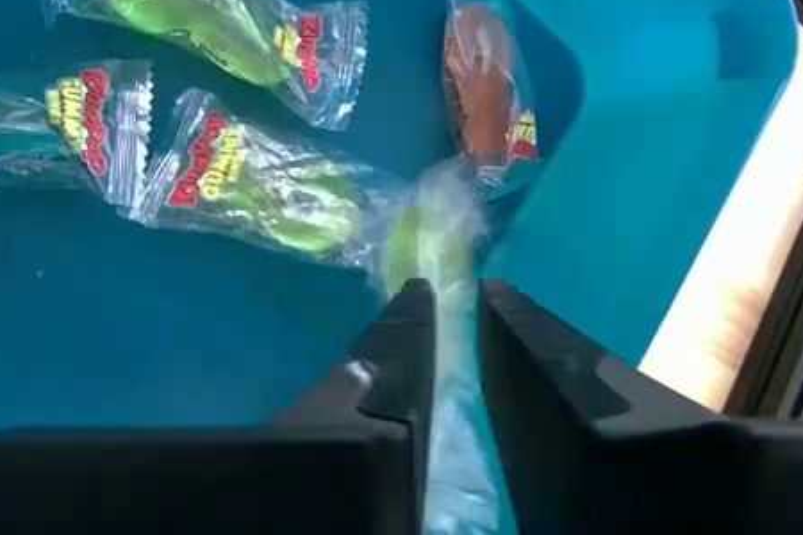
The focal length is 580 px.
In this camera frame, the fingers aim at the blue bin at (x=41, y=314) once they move down.
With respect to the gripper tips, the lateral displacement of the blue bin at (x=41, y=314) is 10 cm left.
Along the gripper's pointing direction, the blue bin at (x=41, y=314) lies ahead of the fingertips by 3 cm.
